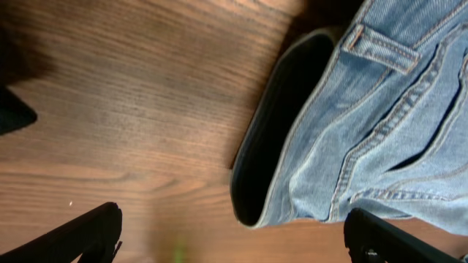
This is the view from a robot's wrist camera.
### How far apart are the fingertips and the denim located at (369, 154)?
0.126 meters.

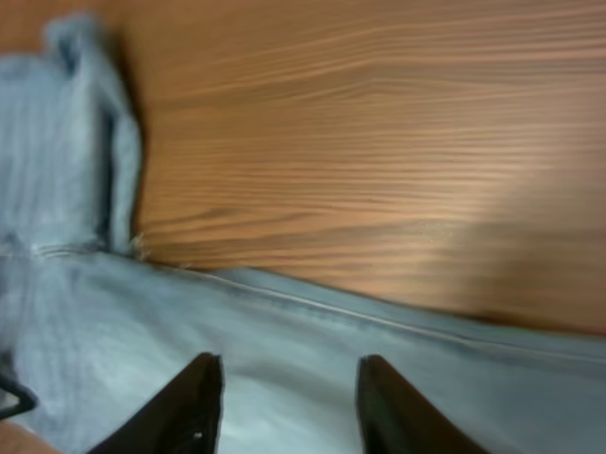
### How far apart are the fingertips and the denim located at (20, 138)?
0.421 meters.

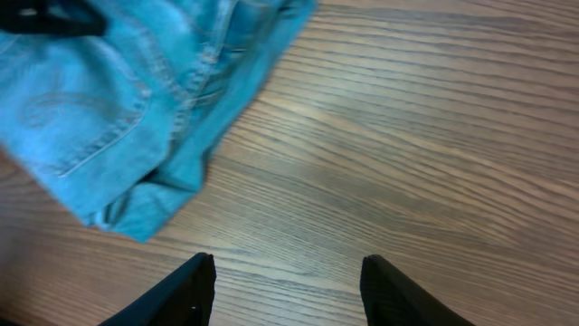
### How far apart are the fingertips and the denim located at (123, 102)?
0.286 meters.

